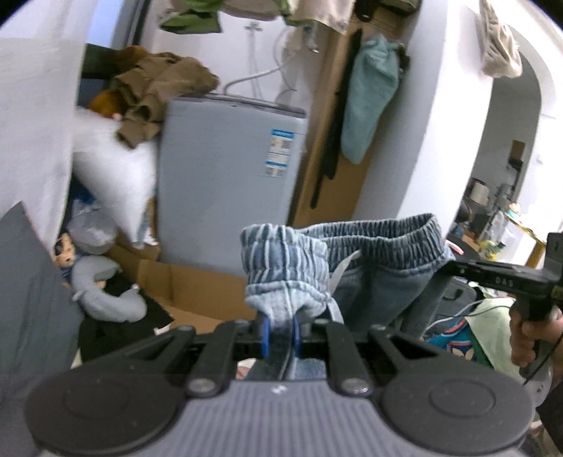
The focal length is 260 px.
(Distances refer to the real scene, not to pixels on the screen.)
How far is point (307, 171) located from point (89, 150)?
828 millimetres

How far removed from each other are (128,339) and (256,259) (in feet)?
2.506

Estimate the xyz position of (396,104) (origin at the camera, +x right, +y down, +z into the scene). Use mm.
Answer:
(450, -527, 815)

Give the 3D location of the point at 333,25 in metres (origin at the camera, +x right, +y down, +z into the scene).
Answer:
(0.154, -0.597, 0.518)

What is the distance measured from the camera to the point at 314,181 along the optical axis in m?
1.044

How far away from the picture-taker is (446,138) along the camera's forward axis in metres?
0.644

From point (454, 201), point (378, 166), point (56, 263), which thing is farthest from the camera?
point (378, 166)

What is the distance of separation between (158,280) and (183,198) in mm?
348

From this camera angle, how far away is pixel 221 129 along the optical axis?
73.8 centimetres

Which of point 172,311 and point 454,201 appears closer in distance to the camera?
point 454,201

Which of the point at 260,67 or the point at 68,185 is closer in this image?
the point at 68,185

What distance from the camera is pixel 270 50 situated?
1007 millimetres

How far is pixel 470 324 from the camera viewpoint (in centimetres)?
70.9

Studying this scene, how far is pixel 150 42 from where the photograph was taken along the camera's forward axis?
0.903m

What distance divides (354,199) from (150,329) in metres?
0.947

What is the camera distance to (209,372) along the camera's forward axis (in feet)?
0.207

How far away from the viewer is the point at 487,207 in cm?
257.0

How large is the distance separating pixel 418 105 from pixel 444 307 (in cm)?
95.3

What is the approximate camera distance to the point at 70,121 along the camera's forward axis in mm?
560

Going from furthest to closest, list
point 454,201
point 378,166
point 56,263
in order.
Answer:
point 378,166 > point 454,201 > point 56,263

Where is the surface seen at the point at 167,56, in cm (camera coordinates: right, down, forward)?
(-47.3, -80.7, 83.9)

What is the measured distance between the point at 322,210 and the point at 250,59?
2.688 ft
